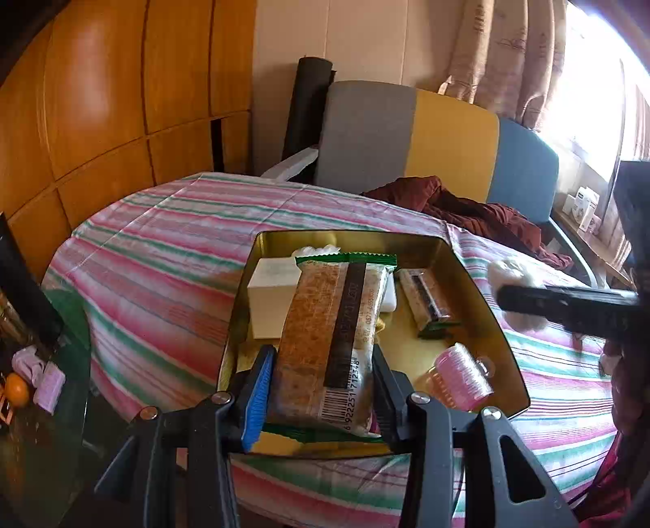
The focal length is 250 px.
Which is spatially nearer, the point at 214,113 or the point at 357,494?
the point at 357,494

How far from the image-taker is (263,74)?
1.001 metres

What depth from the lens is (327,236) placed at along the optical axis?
0.345m

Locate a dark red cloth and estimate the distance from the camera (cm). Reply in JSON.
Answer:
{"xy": [467, 207], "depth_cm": 58.6}

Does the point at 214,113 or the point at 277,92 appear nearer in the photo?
the point at 214,113

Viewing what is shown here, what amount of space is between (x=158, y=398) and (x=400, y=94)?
1.181 m

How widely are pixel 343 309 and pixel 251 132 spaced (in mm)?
1478

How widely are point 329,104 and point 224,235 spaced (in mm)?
853

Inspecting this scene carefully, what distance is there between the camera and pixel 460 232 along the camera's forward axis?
1.615 feet

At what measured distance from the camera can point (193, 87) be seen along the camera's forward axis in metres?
0.689

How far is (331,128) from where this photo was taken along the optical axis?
919 mm

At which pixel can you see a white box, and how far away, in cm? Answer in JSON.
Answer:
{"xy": [268, 301], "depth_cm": 20.7}

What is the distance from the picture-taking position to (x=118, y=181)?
0.570 metres

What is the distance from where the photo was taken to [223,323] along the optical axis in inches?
10.93

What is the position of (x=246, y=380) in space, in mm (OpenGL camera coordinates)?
(-27, -36, -86)

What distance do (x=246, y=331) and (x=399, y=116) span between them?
101.1 cm

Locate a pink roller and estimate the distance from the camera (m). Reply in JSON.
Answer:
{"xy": [461, 376], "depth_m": 0.193}

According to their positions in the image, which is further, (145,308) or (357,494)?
(145,308)

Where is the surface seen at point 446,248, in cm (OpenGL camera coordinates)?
(18.5, 5.2, -32.9)

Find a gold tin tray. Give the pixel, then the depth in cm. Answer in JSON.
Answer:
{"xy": [475, 295], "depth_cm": 26.5}

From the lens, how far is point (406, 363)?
0.249m
